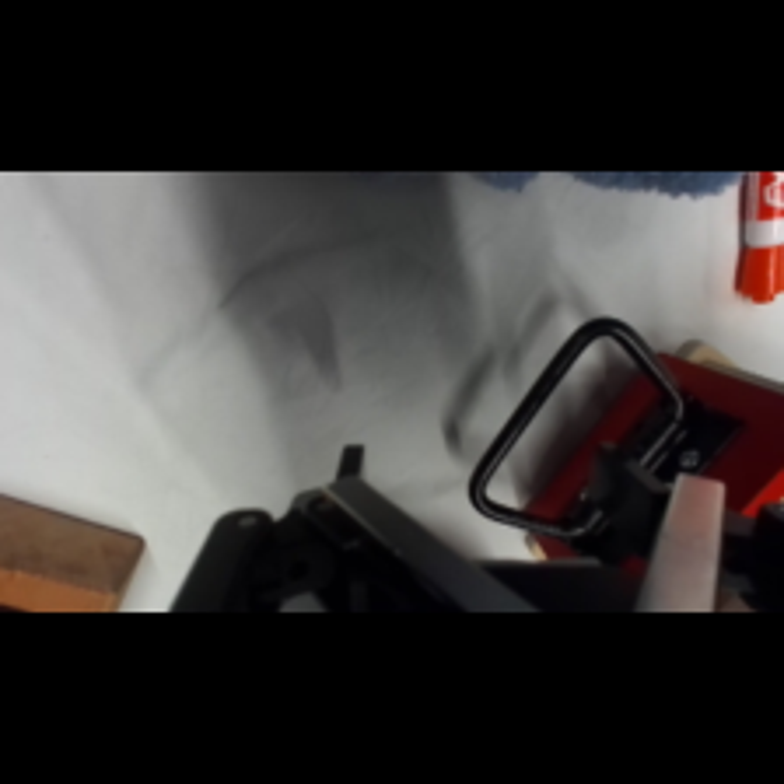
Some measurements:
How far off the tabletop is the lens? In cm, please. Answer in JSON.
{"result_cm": 21}
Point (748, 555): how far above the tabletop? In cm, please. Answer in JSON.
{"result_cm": 14}
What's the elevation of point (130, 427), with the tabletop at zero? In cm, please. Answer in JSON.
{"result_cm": 0}
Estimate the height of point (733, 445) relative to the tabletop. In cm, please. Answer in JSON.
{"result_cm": 8}
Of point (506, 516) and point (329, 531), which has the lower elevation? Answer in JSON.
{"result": "point (506, 516)"}
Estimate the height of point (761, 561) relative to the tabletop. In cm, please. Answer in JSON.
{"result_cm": 14}
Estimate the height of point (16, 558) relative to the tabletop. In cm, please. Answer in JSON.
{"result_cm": 3}
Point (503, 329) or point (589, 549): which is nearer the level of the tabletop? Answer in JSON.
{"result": "point (503, 329)"}
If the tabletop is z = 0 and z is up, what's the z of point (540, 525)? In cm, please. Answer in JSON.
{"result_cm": 5}
